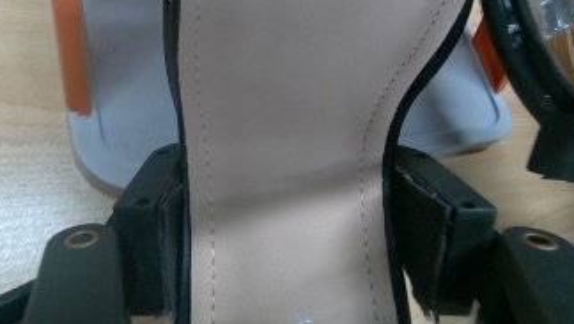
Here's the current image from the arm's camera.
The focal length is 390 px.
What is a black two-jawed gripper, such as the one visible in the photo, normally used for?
It is normally used for grasping and moving objects.
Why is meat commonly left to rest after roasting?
Resting allows the juices to redistribute, so that less is lost when the meat is carved.
Depth to the spot at x=287, y=186, please. Measure in inches.
I'd estimate 3.4 in.
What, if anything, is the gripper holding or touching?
A beige item with stitched, dark edges.
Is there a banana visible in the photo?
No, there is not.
i need the depth for the point at x=144, y=29
Measure in inches.
It's 6.0 in away.
